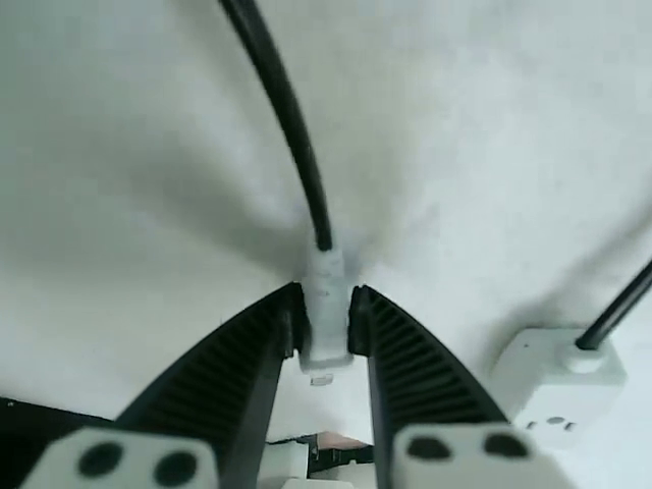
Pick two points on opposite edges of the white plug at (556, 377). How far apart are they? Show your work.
Real size ≈ 3.4 cm
Edge pixels: (515, 336), (597, 418)
Size in pixels = √((597 − 515)² + (418 − 336)²) = 116 px
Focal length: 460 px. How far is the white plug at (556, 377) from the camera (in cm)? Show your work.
Distance from the camera = focal length × real size / size in pixels = 460 × 3.4 / 116 = 13.5 cm
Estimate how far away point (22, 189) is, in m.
0.103
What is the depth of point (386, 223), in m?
0.107
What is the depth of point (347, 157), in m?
0.093
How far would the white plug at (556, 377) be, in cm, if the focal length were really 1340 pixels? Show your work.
Distance from the camera = focal length × real size / size in pixels = 1340 × 3.4 / 116 = 39.3 cm
